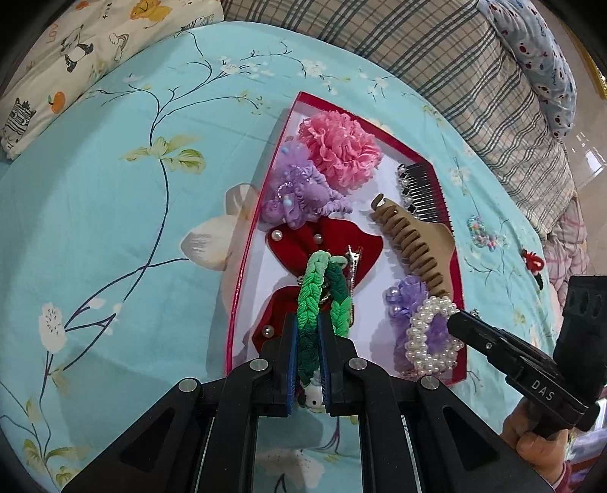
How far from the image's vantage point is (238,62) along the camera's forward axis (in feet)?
0.78

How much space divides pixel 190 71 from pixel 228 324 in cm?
30.4

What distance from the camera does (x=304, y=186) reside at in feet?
0.57

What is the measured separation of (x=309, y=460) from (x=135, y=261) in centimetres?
17.9

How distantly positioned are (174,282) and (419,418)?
0.15 metres

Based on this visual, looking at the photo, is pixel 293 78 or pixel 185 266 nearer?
pixel 185 266

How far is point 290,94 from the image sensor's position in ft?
0.83

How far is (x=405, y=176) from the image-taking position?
27.8 centimetres

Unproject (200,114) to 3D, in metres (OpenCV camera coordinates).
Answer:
(-0.107, -0.147, 0.190)

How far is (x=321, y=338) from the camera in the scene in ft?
0.32

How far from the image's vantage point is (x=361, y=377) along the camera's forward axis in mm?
72

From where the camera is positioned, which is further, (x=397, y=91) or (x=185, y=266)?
(x=397, y=91)

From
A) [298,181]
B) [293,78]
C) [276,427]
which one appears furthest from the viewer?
[293,78]

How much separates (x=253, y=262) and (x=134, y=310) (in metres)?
0.09

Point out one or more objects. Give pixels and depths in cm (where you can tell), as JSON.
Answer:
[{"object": "green braided hair tie", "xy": [323, 299]}, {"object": "red tray", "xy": [242, 265], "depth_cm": 14.4}, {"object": "red velvet bow", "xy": [334, 242], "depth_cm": 18.1}, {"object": "turquoise floral sheet", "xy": [113, 212], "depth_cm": 12.9}]

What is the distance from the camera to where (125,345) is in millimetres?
107

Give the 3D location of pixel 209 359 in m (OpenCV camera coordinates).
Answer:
(-0.059, 0.063, 0.128)

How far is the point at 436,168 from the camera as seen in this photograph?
1.111ft
